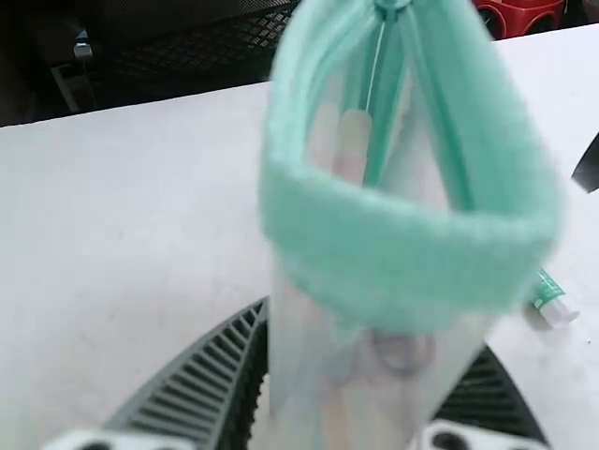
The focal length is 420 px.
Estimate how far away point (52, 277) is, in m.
0.30
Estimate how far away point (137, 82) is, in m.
0.68
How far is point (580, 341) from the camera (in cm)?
25.4
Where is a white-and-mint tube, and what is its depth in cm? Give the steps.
Pixel: (556, 307)
Opposite edges: (539, 311), (562, 290)
Apparent size = √((562 - 539)² + (311 - 290)²) = 31 px
Physical size ≈ 1.9 cm
Depth = focal length · physical size / apparent size = 420 · 1.9 / 31 = 25.7 cm
